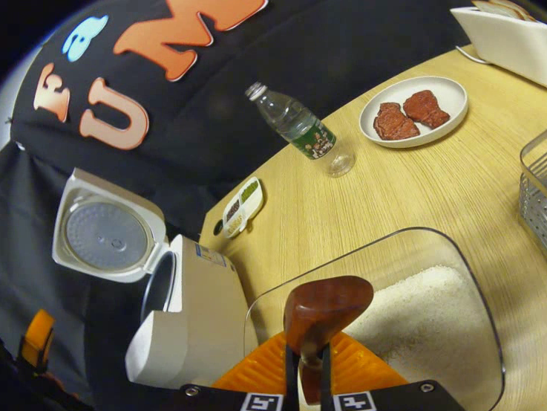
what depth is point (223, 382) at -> 7.3 cm
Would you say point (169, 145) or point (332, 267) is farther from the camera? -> point (169, 145)
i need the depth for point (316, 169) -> 47.2 cm
